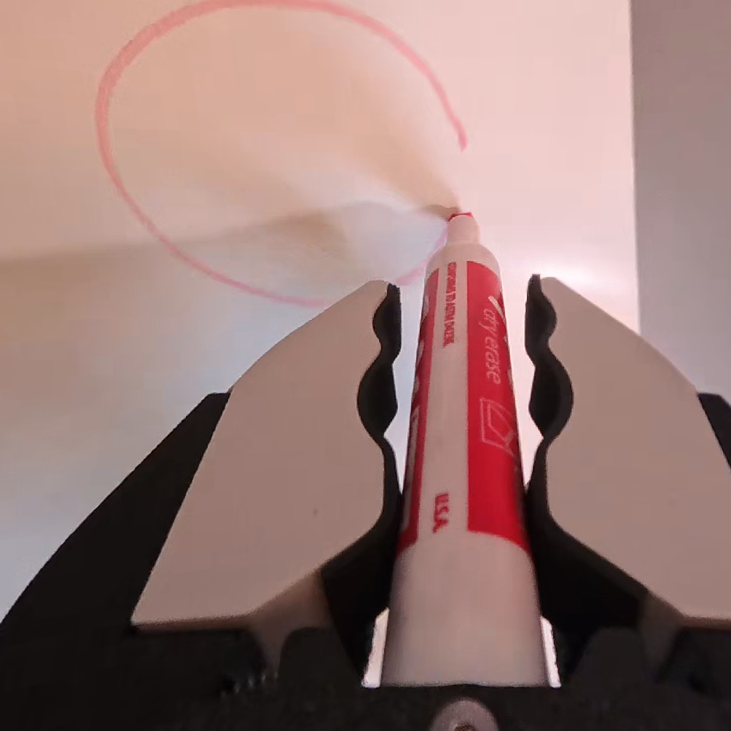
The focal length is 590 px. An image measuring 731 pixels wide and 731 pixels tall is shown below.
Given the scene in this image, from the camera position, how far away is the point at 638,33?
5.62 inches

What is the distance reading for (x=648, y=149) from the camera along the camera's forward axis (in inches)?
6.05

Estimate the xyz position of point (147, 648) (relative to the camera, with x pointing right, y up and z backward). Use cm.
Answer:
(-2.1, -2.8, -6.7)

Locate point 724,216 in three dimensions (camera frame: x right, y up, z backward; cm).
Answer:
(11.3, 4.7, -16.3)

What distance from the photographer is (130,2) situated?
0.130m

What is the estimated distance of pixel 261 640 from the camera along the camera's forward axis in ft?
0.223

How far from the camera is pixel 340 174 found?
146 mm

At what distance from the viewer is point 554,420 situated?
9.5 cm

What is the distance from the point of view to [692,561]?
0.209 ft

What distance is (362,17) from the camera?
0.442ft

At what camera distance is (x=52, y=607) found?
7.2 centimetres

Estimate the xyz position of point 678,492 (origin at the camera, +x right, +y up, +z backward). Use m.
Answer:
(0.041, -0.016, -0.072)
